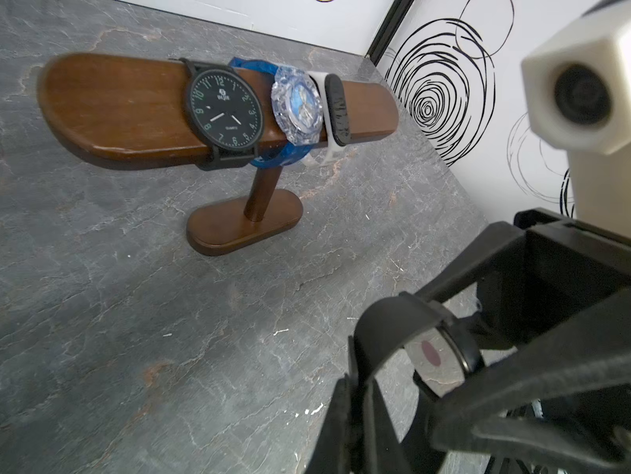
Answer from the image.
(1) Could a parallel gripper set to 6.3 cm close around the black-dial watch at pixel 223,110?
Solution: yes
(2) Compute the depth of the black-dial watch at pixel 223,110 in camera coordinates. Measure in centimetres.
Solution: 14.1 cm
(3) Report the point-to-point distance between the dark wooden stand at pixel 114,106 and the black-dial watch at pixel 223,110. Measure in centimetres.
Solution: 4.5 cm
